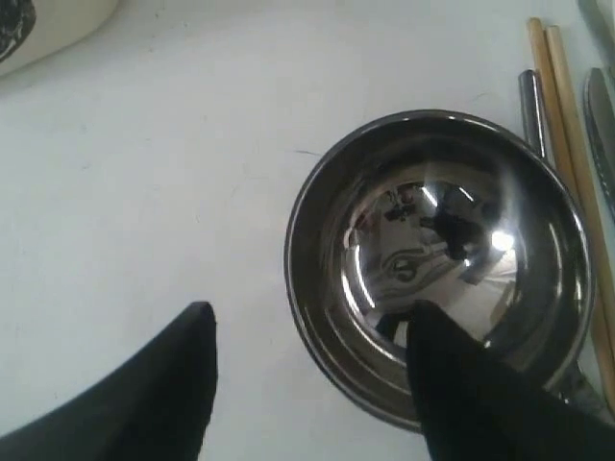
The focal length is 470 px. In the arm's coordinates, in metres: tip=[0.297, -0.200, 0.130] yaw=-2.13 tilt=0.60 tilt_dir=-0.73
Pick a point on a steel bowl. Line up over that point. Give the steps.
Steel bowl: at (437, 250)
Going straight down, the gripper lands at: (293, 330)
Offset right in the picture ≈ 0.060 m
Offset up in the picture ≈ 0.032 m
Picture right, in the arm's axes = (cos(yaw), sin(yaw)) = (cos(-2.13), sin(-2.13)) = (-0.531, -0.848)
Picture up, in the arm's axes = (-sin(yaw), cos(yaw)) = (0.848, -0.531)
Move = offset right · picture right + offset up · picture up = 0.060 · (-0.531, -0.848) + 0.032 · (0.848, -0.531) = (-0.005, -0.068) m
Target = tip + move = (0.297, -0.200) + (-0.005, -0.068) = (0.292, -0.268) m
Distance to move = √((-0.005)² + (-0.068)²) = 0.068 m
Lined up before the move (within 0.02 m)? 0.068 ≥ 0.02, so no
